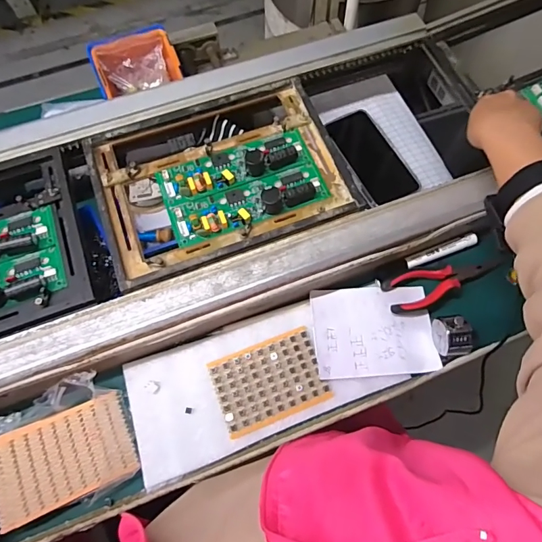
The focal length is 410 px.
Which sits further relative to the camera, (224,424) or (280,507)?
(224,424)

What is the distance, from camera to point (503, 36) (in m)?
1.030

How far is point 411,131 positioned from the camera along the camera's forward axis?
658 mm

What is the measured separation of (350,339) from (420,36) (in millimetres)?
458

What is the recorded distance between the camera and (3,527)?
1.368ft

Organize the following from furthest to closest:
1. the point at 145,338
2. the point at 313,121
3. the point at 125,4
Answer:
the point at 125,4, the point at 313,121, the point at 145,338

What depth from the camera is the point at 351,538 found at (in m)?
0.238

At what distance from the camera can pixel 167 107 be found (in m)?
0.561

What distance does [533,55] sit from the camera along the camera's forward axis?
0.999 metres

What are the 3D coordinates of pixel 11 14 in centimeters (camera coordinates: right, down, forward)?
(-112.6, -111.4, 181.0)

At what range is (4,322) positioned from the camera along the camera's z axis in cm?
46.0

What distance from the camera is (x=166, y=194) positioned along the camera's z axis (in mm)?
507

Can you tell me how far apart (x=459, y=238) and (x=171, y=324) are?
37.2 cm

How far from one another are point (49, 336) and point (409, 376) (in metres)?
0.397

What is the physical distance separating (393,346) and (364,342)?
0.034 meters

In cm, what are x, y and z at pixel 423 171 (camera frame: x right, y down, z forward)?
(23.5, -15.3, 62.0)

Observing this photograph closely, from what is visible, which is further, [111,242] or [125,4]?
[125,4]

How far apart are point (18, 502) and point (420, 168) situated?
25.80 inches

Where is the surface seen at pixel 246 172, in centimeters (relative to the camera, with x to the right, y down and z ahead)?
(-3.1, -12.4, 51.8)

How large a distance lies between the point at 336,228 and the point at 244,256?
11.0 cm

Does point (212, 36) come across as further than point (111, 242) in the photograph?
Yes

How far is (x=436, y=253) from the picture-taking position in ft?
1.679

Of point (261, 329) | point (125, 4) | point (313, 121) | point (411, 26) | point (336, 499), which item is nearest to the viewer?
point (336, 499)
